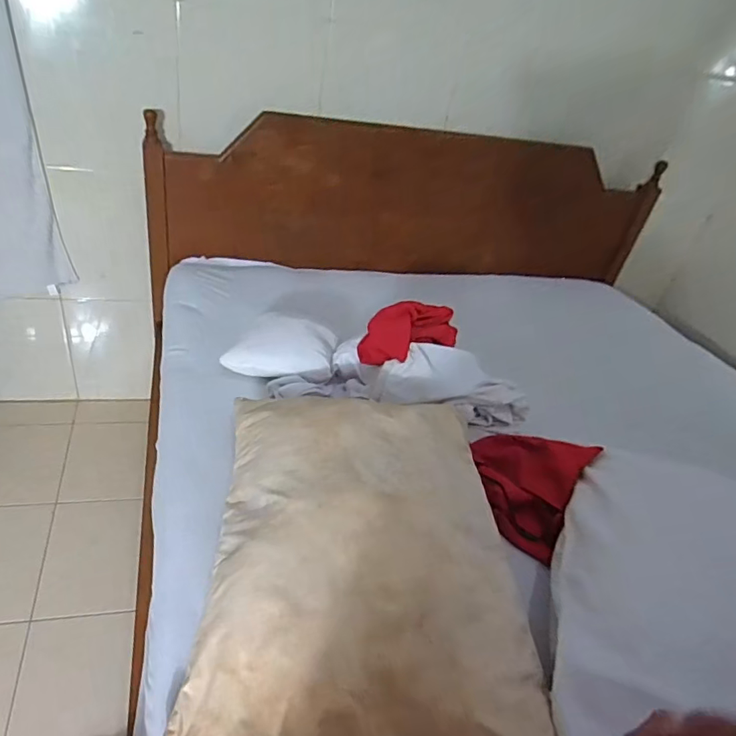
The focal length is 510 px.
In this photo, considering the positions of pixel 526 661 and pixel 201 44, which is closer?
pixel 526 661

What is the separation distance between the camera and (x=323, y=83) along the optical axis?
1630 millimetres

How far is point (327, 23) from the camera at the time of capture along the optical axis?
1541 millimetres

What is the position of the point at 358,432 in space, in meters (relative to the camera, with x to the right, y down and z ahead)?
(-0.019, 0.103, 0.768)

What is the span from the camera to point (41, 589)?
1.147 m

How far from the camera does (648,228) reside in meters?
2.419

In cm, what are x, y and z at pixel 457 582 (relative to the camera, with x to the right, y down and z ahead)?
(10.0, 25.2, 58.1)

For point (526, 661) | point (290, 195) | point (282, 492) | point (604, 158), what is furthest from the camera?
point (604, 158)

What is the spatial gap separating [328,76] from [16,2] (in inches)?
32.19

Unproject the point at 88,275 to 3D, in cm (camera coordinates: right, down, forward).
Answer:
(-96.0, -30.8, 168.8)

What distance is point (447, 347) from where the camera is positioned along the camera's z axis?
1.096 meters

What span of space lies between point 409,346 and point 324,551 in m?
0.589

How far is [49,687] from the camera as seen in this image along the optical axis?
960 mm

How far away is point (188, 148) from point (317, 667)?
5.051 ft

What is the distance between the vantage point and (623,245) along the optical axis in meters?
2.213

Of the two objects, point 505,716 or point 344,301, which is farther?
point 344,301

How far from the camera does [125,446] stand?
156.9cm

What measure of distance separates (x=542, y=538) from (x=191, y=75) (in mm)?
1499

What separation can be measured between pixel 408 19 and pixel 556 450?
1.279m

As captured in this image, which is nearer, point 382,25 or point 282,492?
point 282,492

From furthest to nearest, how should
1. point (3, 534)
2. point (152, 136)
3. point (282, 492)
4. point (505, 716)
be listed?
point (152, 136), point (3, 534), point (282, 492), point (505, 716)

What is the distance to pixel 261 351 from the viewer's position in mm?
1125

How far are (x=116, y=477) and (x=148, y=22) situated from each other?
1.252 m
